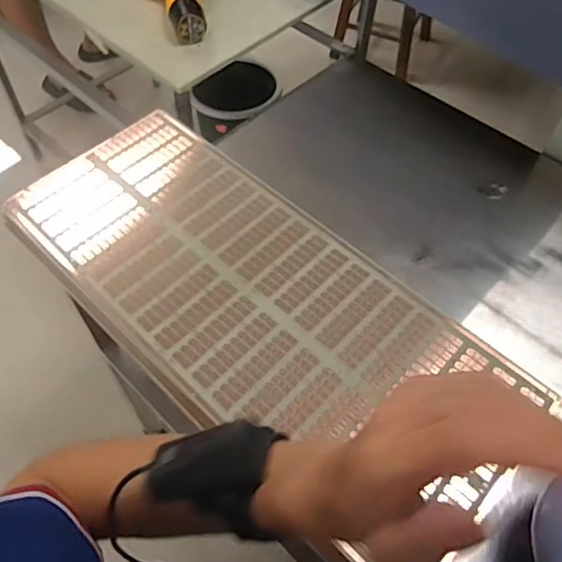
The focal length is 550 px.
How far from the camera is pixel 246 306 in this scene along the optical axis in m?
0.60

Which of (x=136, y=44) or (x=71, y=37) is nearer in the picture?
(x=136, y=44)

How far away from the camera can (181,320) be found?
59.3cm

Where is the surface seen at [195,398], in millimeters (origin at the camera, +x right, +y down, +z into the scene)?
(-84, 115, 543)

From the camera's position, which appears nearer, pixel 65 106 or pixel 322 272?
pixel 322 272

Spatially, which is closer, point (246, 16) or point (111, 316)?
point (111, 316)

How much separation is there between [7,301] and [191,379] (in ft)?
5.51

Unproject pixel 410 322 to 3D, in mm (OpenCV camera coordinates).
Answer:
(140, 44, 601)

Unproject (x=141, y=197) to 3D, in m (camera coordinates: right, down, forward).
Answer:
(-0.176, -0.105, 0.686)

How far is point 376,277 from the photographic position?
2.059ft

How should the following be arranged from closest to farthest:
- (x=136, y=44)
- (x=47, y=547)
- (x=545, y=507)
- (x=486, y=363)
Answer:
(x=47, y=547) < (x=545, y=507) < (x=486, y=363) < (x=136, y=44)

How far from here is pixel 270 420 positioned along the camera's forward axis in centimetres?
53.4

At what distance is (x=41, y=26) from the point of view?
168.8 centimetres

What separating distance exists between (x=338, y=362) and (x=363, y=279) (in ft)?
0.35

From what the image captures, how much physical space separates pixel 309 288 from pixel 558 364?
280 mm

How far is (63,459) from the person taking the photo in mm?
377

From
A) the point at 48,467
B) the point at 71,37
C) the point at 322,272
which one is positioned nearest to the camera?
the point at 48,467

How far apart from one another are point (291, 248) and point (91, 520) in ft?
1.21

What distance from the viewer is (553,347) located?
61.5cm

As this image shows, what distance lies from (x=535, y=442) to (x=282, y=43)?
5.300 ft

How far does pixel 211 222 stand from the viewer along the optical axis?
0.67m

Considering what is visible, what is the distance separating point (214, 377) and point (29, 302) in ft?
5.54

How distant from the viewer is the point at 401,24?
1745 millimetres
